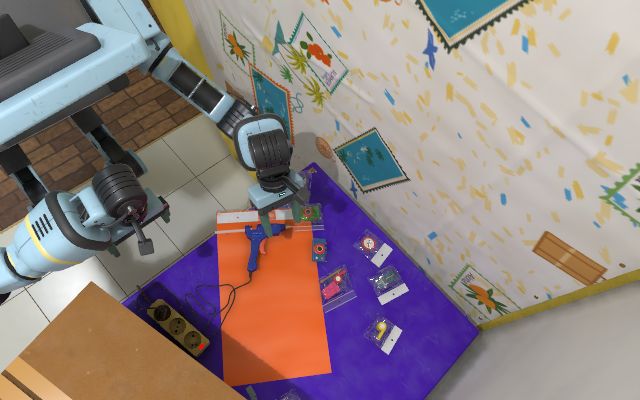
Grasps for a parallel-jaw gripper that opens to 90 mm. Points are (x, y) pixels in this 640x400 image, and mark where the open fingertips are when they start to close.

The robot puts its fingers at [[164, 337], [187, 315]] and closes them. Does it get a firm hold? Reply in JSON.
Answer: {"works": true}

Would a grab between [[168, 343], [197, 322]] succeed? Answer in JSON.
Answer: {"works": true}

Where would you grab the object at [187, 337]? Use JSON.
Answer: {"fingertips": [[167, 339], [189, 316]]}

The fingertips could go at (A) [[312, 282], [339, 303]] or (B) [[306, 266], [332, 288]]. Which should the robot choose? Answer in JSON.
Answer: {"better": "A", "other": "finger_hits_object"}

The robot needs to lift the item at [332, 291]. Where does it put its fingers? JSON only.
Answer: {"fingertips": [[320, 271], [339, 301]]}

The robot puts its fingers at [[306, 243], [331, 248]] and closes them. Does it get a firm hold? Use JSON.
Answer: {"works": true}

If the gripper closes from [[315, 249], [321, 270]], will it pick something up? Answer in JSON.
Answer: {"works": false, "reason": "finger_hits_object"}

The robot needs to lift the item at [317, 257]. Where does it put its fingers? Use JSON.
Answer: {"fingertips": [[307, 248], [330, 250]]}

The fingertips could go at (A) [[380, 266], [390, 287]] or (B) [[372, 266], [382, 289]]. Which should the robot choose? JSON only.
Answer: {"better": "A", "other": "finger_hits_object"}

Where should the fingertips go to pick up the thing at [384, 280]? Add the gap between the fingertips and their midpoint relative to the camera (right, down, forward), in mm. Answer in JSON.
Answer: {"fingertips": [[380, 265], [390, 288]], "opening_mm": 65, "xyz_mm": [169, 198, 1160]}

